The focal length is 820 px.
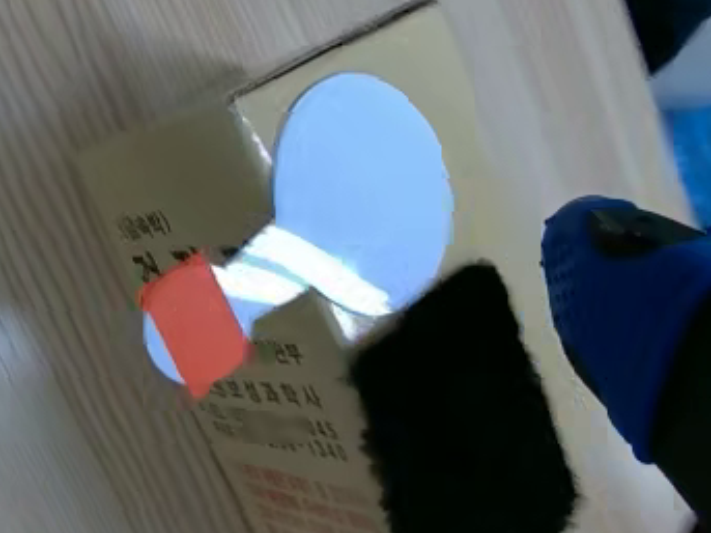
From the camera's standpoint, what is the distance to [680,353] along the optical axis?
0.09m

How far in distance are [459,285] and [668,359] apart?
170 millimetres

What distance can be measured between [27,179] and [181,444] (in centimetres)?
11.6

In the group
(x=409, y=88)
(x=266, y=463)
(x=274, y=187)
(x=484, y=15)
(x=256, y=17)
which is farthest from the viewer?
(x=484, y=15)

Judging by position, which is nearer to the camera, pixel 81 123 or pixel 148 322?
pixel 148 322

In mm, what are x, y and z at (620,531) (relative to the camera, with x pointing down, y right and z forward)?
(162, 162, 523)

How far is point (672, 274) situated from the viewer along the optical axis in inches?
3.66

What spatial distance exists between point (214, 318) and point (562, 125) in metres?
0.36

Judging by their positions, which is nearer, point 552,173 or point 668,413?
point 668,413

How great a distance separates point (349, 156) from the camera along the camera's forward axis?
0.774ft

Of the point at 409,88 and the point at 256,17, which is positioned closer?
the point at 409,88

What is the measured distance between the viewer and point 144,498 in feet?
0.98

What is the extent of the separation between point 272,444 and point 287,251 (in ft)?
0.30

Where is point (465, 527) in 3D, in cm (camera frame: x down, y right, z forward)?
(7.8, 3.2, 25.3)

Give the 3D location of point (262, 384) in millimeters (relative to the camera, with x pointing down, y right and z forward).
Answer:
(38, -31, 266)

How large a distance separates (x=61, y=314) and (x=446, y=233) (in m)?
0.14

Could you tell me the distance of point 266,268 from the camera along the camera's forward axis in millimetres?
215

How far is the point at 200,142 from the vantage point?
0.22 m

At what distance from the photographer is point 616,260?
0.336 feet

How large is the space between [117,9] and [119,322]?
0.12 m

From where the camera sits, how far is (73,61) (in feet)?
0.94

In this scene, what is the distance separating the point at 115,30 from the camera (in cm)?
29.9

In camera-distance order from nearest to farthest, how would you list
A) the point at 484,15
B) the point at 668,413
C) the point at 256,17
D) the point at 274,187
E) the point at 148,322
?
1. the point at 668,413
2. the point at 148,322
3. the point at 274,187
4. the point at 256,17
5. the point at 484,15
